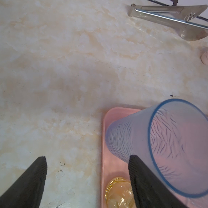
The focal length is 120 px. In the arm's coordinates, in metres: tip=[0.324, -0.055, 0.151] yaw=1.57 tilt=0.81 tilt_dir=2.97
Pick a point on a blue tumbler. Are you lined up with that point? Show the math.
Blue tumbler: at (174, 142)
Where the gripper would land, going straight down: (72, 150)
Offset right in the image ~ 0.133 m
Offset up in the image ~ 0.013 m
Image right, in the arm's axes = (cos(yaw), sin(yaw)) = (cos(1.57), sin(1.57)) = (0.001, 1.000)
Image up, in the arm's axes = (-sin(yaw), cos(yaw)) = (-1.000, 0.001)
Move = offset right * image right + offset up * image up = 0.133 * (0.001, 1.000) + 0.013 * (-1.000, 0.001) = (-0.013, 0.133) m
Goal = tip + move = (0.324, -0.055) + (-0.013, 0.133) = (0.311, 0.078) m
Length of the move = sqrt((-0.013)**2 + 0.133**2) = 0.134 m
Lined up (within 0.02 m)? 0.134 >= 0.02, so no
